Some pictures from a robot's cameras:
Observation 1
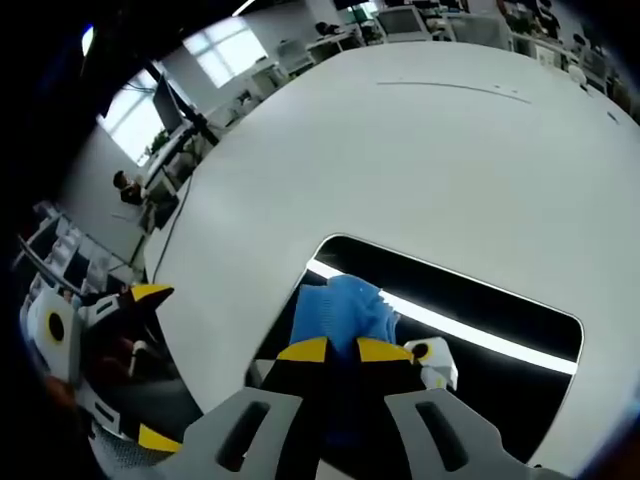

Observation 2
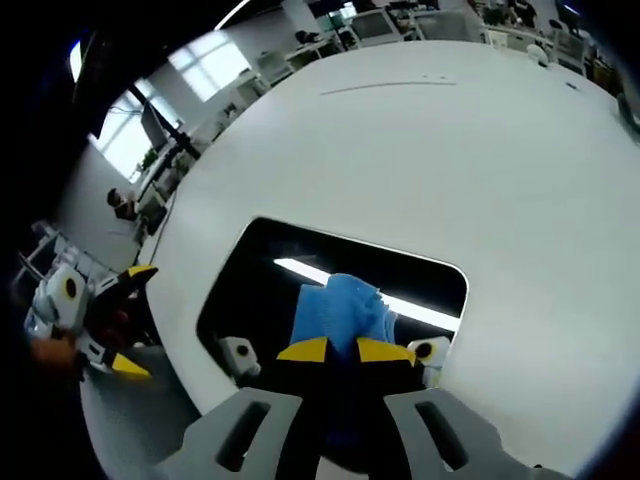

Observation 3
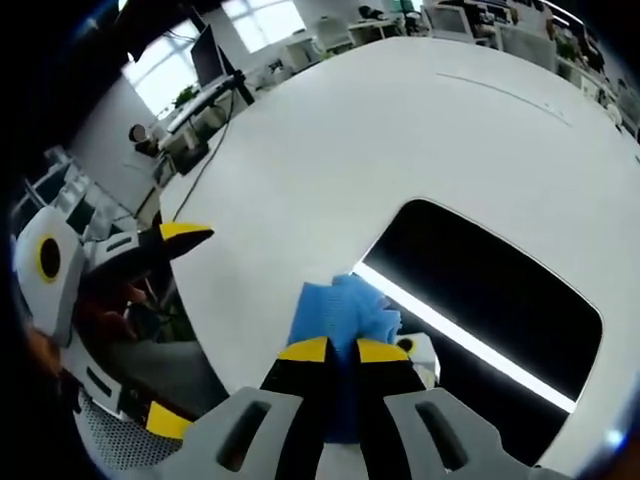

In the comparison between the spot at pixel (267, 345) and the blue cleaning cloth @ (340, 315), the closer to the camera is the blue cleaning cloth @ (340, 315).
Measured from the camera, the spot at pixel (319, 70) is forty-nine centimetres away.
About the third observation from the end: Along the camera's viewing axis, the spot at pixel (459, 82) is twenty-five centimetres out.
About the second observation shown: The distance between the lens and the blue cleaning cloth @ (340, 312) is eleven centimetres.
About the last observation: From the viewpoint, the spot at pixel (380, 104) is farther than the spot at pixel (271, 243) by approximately seven centimetres.
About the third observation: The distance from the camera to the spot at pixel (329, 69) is forty-six centimetres.
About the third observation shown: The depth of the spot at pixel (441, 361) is ten centimetres.
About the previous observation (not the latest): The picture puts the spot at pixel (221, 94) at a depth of three hundred forty-four centimetres.
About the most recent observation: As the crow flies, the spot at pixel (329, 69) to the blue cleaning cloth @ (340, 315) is sixty-five centimetres.
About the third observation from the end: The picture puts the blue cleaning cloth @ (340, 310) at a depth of eleven centimetres.
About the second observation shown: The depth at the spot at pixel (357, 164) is twenty-two centimetres.
